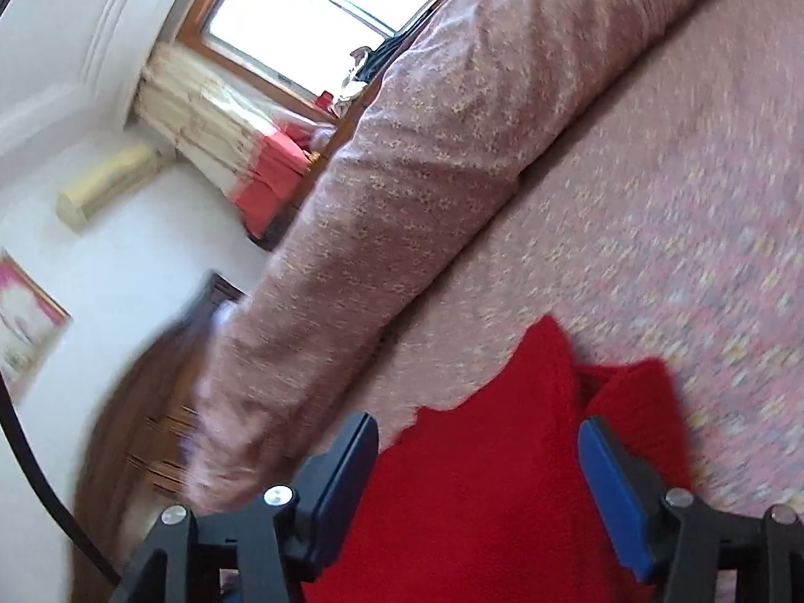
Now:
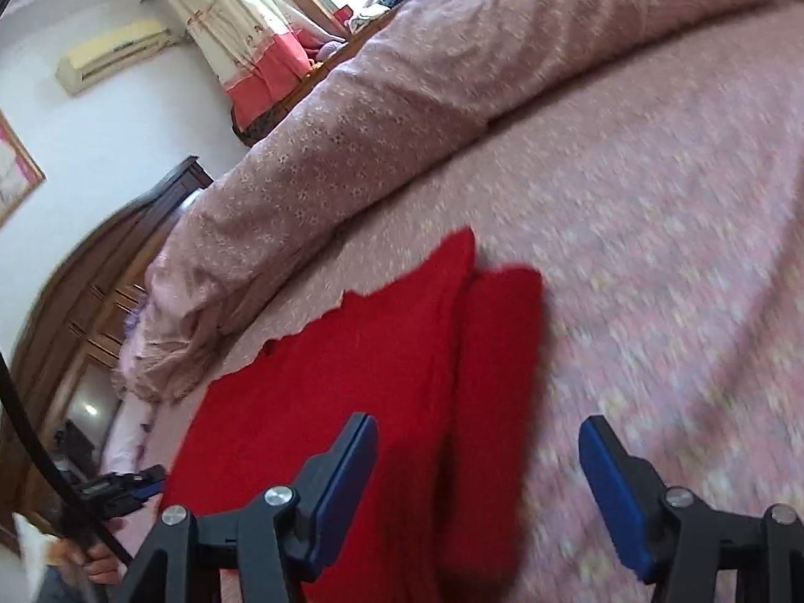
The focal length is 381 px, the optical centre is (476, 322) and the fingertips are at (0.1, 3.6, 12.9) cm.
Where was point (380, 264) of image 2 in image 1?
[448, 366]
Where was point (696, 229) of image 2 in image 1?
out of view
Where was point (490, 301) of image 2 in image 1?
[623, 414]
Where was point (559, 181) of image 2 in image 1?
[634, 227]
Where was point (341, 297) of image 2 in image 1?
[414, 413]
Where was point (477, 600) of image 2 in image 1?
out of view
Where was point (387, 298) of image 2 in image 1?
[475, 410]
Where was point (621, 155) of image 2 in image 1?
[693, 179]
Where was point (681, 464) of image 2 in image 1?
out of view
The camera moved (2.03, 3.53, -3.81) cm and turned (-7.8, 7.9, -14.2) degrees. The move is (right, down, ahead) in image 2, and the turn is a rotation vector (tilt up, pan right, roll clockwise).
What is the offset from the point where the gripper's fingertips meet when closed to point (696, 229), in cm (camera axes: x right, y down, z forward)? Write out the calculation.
Match in image 1: out of view, so can't triangulate
Estimated depth ≈ 15.7 cm
Right of the camera ≈ 10.6 cm
Down from the camera ≈ -4.4 cm
From the fingertips = (right, down, depth) - fingertips = (10.6, -4.4, 15.7) - (0.1, 3.6, 12.9) = (10.5, -8.0, 2.8) cm
Would closing now pinch that exact spot? no
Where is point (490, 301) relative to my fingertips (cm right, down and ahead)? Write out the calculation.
Match in image 1: (623, 414)
Lens distortion: too large to triangulate
Estimated depth ≈ 17.7 cm
Right of the camera = (x - centre x) * depth / focal length = (490 - 476) * 17.7 / 381 = 0.7 cm
Down from the camera = (y - centre y) * depth / focal length = (301 - 322) * 17.7 / 381 = -1.0 cm
From the fingertips = (right, down, depth) - fingertips = (0.7, -1.0, 17.7) - (0.1, 3.6, 12.9) = (0.6, -4.6, 4.8) cm
Would closing now pinch that exact spot? no
